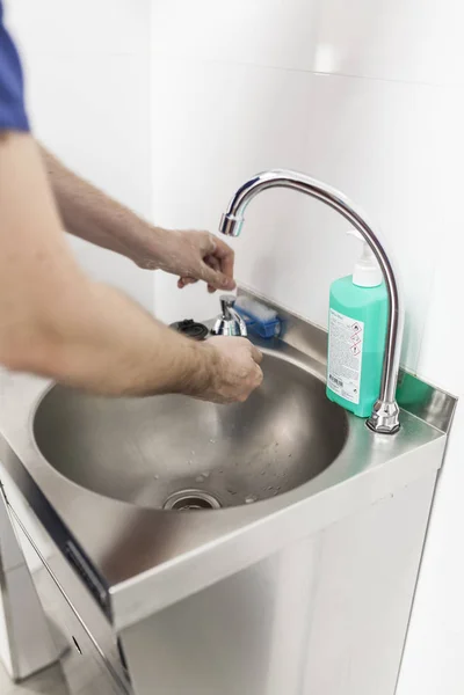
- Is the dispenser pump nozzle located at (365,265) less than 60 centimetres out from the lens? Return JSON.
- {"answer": false}
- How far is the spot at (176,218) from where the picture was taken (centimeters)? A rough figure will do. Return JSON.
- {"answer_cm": 149}
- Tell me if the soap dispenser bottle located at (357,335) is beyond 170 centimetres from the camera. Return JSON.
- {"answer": false}
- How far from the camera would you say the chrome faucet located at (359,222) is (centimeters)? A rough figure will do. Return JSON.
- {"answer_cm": 103}
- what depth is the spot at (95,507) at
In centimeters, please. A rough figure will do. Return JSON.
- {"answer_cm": 102}
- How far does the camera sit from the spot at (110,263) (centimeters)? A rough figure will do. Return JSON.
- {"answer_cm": 150}
